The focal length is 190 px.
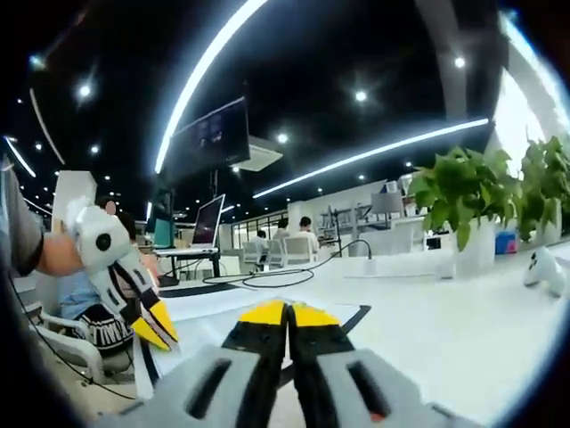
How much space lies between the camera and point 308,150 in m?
4.08

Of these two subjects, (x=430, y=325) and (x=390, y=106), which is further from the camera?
(x=390, y=106)

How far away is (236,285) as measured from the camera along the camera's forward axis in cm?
55.6

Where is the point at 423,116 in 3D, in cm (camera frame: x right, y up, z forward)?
(253.5, 187.2, 248.4)

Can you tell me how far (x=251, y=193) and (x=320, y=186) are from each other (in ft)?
7.52

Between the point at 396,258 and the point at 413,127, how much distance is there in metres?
3.53

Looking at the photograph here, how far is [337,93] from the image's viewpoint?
2.37m

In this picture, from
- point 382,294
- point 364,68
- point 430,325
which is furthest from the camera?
point 364,68

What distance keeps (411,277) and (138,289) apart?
1.864 feet

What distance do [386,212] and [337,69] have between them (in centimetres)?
256.2

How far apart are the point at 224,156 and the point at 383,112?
10.219ft

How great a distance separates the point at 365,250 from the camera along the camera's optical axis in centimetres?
133.9

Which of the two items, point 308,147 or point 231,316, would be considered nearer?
point 231,316

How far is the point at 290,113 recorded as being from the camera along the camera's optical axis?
290.5 cm

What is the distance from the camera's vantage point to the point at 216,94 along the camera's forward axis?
2.25 metres

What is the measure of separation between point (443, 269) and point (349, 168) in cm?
504.7

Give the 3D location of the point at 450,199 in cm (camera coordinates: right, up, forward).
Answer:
(35.9, 3.6, 30.2)

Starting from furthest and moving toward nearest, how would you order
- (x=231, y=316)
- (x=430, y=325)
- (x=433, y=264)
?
1. (x=433, y=264)
2. (x=231, y=316)
3. (x=430, y=325)

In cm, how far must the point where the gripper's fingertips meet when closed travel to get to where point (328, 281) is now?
45.6

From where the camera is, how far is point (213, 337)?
19.0 cm

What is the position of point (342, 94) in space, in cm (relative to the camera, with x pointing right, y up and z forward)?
(82.6, 187.1, 238.9)

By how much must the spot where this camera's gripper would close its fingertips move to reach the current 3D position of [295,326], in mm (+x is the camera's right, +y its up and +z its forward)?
(-8, 1, -48)

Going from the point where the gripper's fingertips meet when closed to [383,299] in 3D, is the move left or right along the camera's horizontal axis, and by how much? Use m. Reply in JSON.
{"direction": "right", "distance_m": 0.169}

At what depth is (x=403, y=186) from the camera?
177.03 inches

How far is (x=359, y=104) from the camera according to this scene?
2.57 metres

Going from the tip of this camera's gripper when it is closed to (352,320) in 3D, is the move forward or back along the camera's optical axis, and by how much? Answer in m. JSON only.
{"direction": "forward", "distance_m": 0.108}
